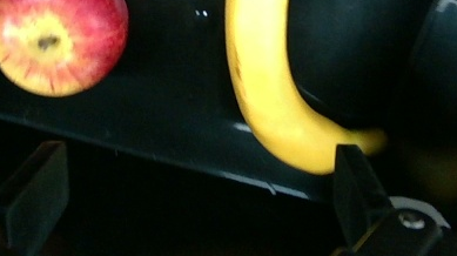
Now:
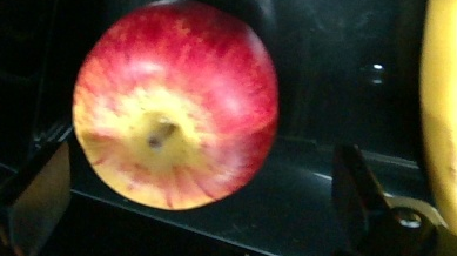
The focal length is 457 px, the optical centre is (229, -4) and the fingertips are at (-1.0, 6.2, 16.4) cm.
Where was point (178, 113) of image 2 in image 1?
[58, 26]
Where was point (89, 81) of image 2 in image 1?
out of view
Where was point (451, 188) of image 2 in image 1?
[238, 81]
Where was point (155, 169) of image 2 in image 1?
[43, 63]
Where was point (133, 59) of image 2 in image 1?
out of view
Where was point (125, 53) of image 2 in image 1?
out of view
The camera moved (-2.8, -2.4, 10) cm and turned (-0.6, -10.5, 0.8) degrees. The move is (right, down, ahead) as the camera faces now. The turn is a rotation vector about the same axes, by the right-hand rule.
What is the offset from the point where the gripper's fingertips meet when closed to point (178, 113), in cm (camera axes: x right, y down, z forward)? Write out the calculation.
Same point in image 1: (58, 26)
Lens distortion: small
Corrected for the turn = (58, 26) rotated by (0.6, 10.5, -0.8) degrees = (149, 22)
Disparity in y = 22 - 113 = -91 px
Pixels from centre = 22 - (-4) = 26 px
Depth = (focal length · move down - pixels from centre · move ahead) / disparity = (457 · (-2.4) - 26 · 10) / (-91) = (-1096.8 - 260) / (-91) = -1356.8 / (-91) = 14.9 cm
Right of the camera = (x - centre x) · depth / focal length = (178 - 229) · 14.9 / 457 = -1.7 cm
Down from the camera = (y - centre y) · depth / focal length = (113 - (-4)) · 14.9 / 457 = 3.8 cm
Offset = (right, down, depth) - fingertips = (-1.7, 3.8, 14.9) - (-1.0, 6.2, 16.4) = (-0.7, -2.4, -1.5) cm
Between the fingers? no
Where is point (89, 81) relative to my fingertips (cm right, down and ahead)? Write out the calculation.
Same point in image 1: out of view, so can't triangulate
Depth ≈ 15.1 cm
Right of the camera = (x - centre x) · depth / focal length = (89 - 229) · 15.1 / 457 = -4.6 cm
Down from the camera = (y - centre y) · depth / focal length = (81 - (-4)) · 15.1 / 457 = 2.8 cm
Offset = (right, down, depth) - fingertips = (-4.6, 2.8, 15.1) - (-1.0, 6.2, 16.4) = (-3.6, -3.4, -1.3) cm
Between the fingers? no
